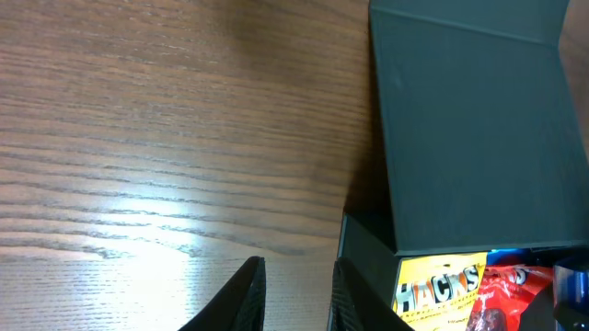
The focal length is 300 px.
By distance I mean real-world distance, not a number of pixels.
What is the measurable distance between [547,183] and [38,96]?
0.365 m

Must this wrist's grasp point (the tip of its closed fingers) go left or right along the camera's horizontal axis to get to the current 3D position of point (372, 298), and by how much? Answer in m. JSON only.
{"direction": "right", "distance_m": 0.018}

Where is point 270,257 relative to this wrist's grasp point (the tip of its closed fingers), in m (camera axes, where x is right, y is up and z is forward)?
(-0.022, -0.044, 0.158)

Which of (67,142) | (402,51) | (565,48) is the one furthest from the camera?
(565,48)

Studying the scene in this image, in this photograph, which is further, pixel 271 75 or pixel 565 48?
pixel 565 48

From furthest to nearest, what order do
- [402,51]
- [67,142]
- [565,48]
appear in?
[565,48] → [402,51] → [67,142]

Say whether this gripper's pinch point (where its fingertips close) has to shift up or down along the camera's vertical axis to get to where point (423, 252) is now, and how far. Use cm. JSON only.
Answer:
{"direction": "down", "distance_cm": 2.0}

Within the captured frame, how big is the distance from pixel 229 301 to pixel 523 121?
275 millimetres

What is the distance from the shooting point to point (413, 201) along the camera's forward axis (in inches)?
7.61

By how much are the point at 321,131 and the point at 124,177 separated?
0.485 ft

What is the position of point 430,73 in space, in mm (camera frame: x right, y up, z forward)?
(101, 71, 226)

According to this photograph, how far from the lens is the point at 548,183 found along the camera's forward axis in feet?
0.764

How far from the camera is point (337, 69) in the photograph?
23.0 centimetres

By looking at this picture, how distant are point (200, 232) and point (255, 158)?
7.2 cm

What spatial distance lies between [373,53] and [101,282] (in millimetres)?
263

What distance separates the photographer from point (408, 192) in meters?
0.194

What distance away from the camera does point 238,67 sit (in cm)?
21.1

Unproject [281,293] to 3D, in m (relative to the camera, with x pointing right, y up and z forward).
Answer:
(-0.015, -0.113, 0.264)

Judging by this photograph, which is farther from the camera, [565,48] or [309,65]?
[565,48]

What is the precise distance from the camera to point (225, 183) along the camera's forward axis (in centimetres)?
22.8

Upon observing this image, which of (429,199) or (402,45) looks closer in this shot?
(429,199)

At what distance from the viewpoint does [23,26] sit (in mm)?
174

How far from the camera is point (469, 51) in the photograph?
0.801 ft

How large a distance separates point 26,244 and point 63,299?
0.049m

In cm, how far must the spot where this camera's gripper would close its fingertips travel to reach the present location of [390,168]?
12.3

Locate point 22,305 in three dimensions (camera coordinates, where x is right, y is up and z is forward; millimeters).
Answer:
(-194, -99, 210)

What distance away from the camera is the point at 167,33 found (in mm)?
194
